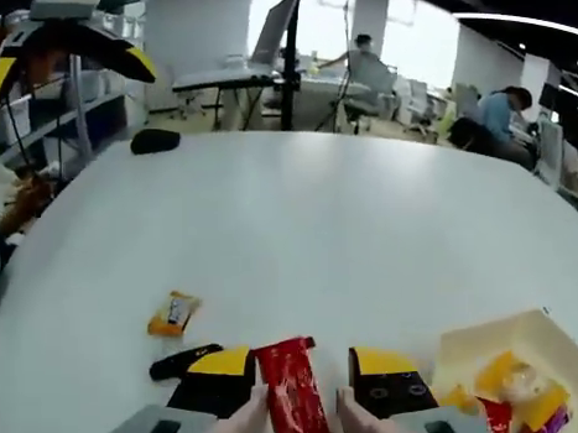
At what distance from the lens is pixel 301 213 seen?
278 mm

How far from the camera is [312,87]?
1.763 meters

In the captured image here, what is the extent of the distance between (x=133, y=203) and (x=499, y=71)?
22.339ft

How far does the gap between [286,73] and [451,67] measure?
528.1cm

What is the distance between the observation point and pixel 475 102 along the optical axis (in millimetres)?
1872

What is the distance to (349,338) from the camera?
0.519 ft

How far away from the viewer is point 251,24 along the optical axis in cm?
328.9

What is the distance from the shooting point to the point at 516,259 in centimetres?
22.9

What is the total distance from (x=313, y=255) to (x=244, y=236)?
0.066m

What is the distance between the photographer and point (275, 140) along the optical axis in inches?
18.63

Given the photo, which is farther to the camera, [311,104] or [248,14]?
[248,14]

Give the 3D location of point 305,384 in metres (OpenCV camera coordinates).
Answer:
(0.008, 0.089, 0.119)

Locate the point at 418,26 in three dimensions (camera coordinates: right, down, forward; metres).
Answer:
(2.371, -3.638, 3.523)

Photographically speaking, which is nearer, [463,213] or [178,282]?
[178,282]

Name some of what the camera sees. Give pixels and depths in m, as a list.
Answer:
- pale yellow container (484, 348): 0.130 m
- black packet (181, 360): 0.129 m
- small orange packet (172, 313): 0.154 m
- red snack packet (301, 428): 0.098 m

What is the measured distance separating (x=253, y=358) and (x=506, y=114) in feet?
7.916

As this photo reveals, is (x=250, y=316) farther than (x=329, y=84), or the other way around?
(x=329, y=84)

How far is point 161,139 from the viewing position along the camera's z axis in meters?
0.417
